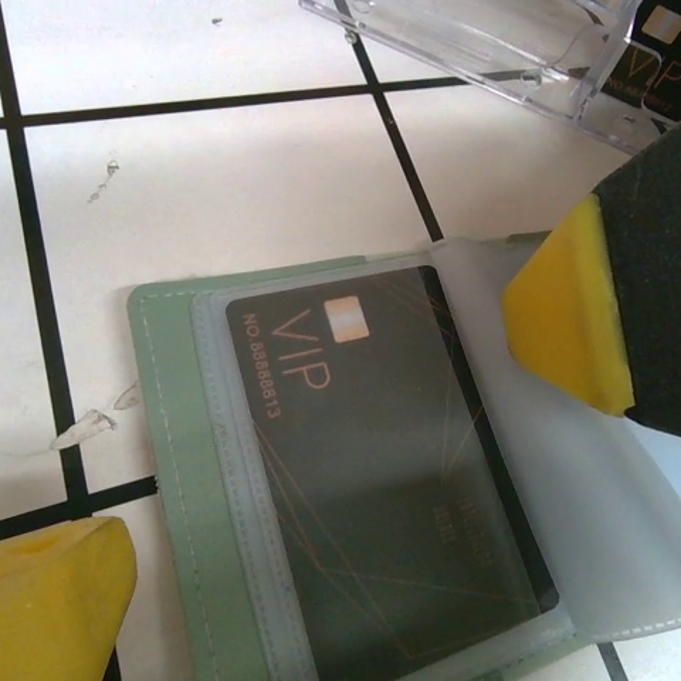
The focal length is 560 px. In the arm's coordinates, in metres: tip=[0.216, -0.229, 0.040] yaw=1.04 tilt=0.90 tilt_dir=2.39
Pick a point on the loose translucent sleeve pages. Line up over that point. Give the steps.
Loose translucent sleeve pages: pixel (617, 483)
Where the gripper would land: (378, 555)
Gap right in the image ≈ 0.060 m
Gap up in the image ≈ 0.018 m
Image right, in the arm's axes = (cos(yaw), sin(yaw)) = (cos(1.04), sin(1.04)) = (0.506, 0.862)
Image up, in the arm's axes = (-sin(yaw), cos(yaw)) = (-0.862, 0.506)
Move = gap right · image right + gap up · image up = 0.060 · (0.506, 0.862) + 0.018 · (-0.862, 0.506) = (0.015, 0.061) m
New position = tip + move = (0.216, -0.229) + (0.015, 0.061) = (0.231, -0.168) m
Length of the move = √(0.015² + 0.061²) = 0.063 m
Lined up already (within 0.02 m)? 0.063 ≥ 0.02, so no
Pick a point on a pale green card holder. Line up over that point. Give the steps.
Pale green card holder: pixel (161, 426)
Where the gripper would land: (378, 555)
Gap right in the image ≈ -0.047 m
Gap up in the image ≈ 0.026 m
Image right, in the arm's axes = (cos(yaw), sin(yaw)) = (cos(1.04), sin(1.04)) = (0.506, 0.862)
Image up, in the arm's axes = (-sin(yaw), cos(yaw)) = (-0.862, 0.506)
Move = gap right · image right + gap up · image up = -0.047 · (0.506, 0.862) + 0.026 · (-0.862, 0.506) = (-0.046, -0.027) m
New position = tip + move = (0.216, -0.229) + (-0.046, -0.027) = (0.170, -0.256) m
Length of the move = √((-0.046)² + (-0.027)²) = 0.053 m
Lined up already (within 0.02 m)? 0.053 ≥ 0.02, so no
